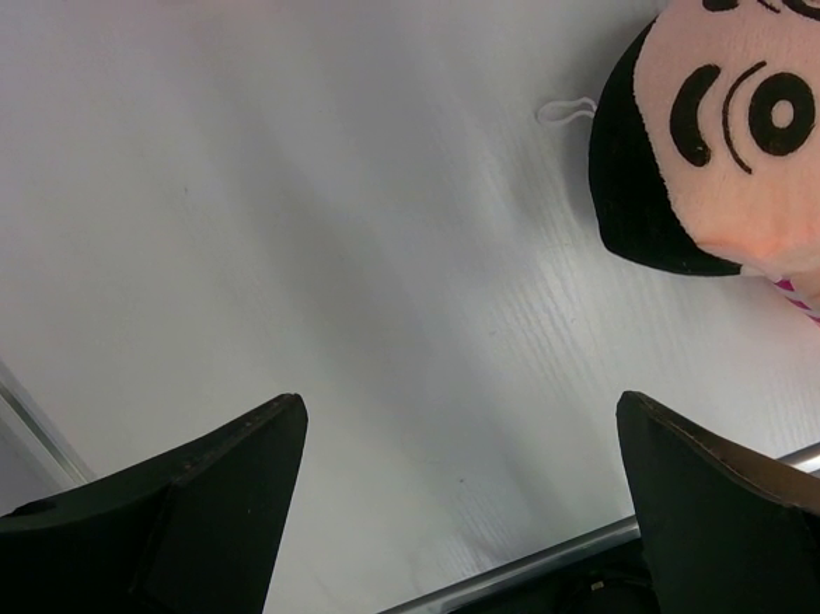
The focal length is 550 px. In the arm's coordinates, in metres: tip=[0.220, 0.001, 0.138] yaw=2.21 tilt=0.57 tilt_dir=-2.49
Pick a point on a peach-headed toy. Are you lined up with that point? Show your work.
Peach-headed toy: at (743, 153)
Where the gripper would land: (463, 303)
Error right in the image ≈ 0.085 m
Error up in the image ≈ 0.065 m
Image right, in the arm's axes = (cos(yaw), sin(yaw)) = (cos(2.21), sin(2.21)) = (-0.597, 0.803)
Image up, in the arm's axes = (-sin(yaw), cos(yaw)) = (-0.803, -0.597)
Move = error right · image right + error up · image up = 0.085 · (-0.597, 0.803) + 0.065 · (-0.803, -0.597) = (-0.103, 0.029) m
New position = tip + move = (0.220, 0.001) + (-0.103, 0.029) = (0.117, 0.030) m
Distance to move = √((-0.103)² + 0.029²) = 0.107 m
Lined up (within 0.02 m)? 0.107 ≥ 0.02, so no
